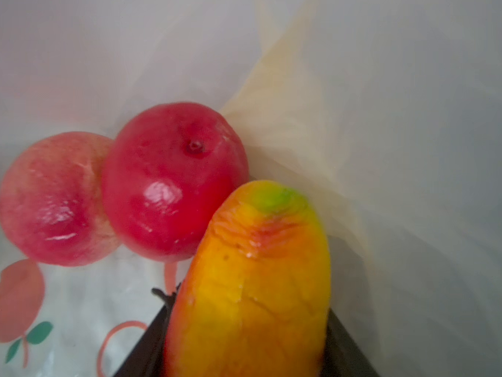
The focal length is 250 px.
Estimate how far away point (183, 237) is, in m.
0.095
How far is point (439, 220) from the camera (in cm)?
10.7
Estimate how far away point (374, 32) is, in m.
0.148
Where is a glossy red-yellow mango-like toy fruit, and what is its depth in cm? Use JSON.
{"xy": [256, 270], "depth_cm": 6.5}
